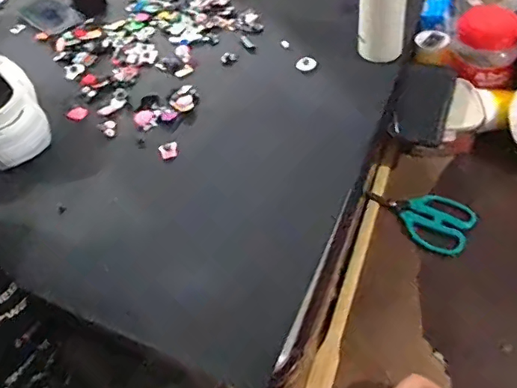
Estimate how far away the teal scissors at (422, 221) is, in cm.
66.3
